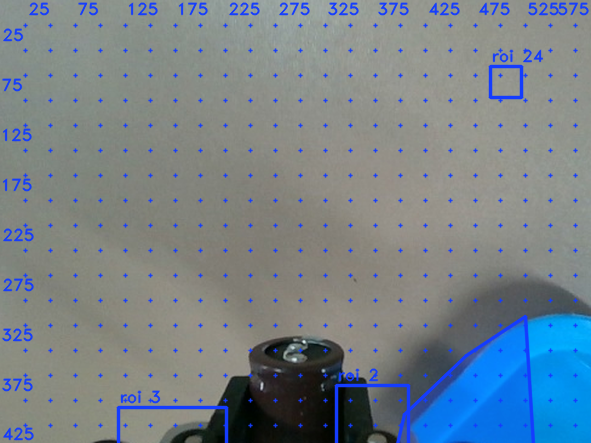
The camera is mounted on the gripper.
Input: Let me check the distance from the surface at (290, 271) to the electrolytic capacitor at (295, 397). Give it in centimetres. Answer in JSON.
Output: {"result_cm": 11.5}
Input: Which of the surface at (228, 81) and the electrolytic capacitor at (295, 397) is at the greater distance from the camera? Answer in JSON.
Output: {"result": "surface at (228, 81)"}
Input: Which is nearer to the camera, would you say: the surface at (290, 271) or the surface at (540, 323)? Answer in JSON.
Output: {"result": "surface at (540, 323)"}
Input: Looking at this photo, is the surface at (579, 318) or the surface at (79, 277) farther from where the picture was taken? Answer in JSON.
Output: {"result": "surface at (79, 277)"}
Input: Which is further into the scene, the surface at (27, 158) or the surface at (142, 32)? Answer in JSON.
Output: {"result": "surface at (27, 158)"}
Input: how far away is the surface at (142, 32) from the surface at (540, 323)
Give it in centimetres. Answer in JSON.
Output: {"result_cm": 23.5}
